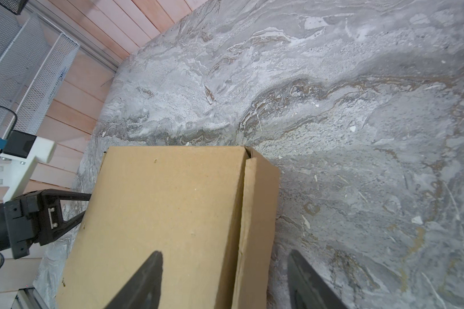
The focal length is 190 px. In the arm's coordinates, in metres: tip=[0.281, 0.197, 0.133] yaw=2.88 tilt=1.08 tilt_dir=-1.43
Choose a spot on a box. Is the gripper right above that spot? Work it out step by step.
Box: at (184, 202)
Where the gripper would land: (296, 259)
Gap right in the picture ≈ -0.065 m
Gap up in the picture ≈ 0.044 m
Picture right, in the arm's axes = (cos(yaw), sin(yaw)) = (cos(2.88), sin(2.88)) = (-0.966, 0.259)
Picture up, in the arm's axes = (-sin(yaw), cos(yaw)) = (-0.259, -0.966)
Move = gap right × picture right + gap up × picture up = -0.065 × (-0.966, 0.259) + 0.044 × (-0.259, -0.966) = (0.051, -0.059) m
Goal = tip + move = (0.281, 0.197) + (0.051, -0.059) = (0.332, 0.138) m
Length of the move = √(0.051² + (-0.059)²) = 0.078 m
Lined up (within 0.02 m)? 0.078 ≥ 0.02, so no
